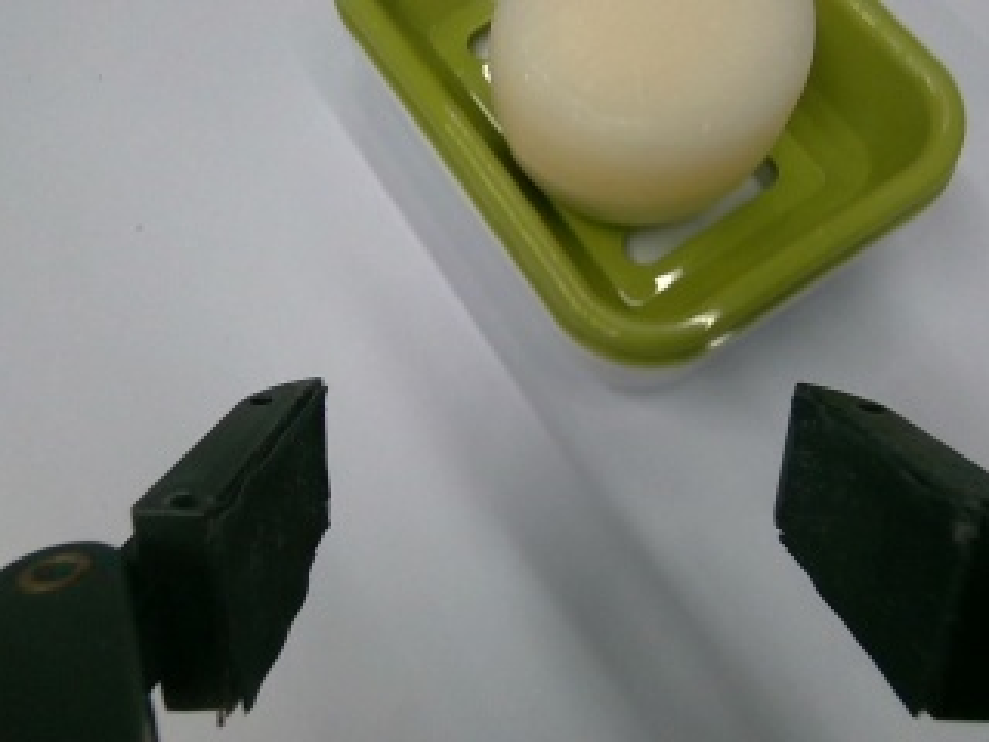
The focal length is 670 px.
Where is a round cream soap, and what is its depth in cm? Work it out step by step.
Pixel: (644, 85)
Opposite edges: (496, 112), (789, 112)
Span in the image = 789 - 496 = 293 px
True span ≈ 5.7 cm
Distance from the camera = focal length × true span / span in the image = 670 × 5.7 / 293 = 13.0 cm
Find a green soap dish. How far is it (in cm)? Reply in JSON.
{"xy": [854, 174], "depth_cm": 15.6}
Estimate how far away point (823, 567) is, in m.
0.085
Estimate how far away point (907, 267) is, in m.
0.157
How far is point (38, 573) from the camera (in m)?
0.061
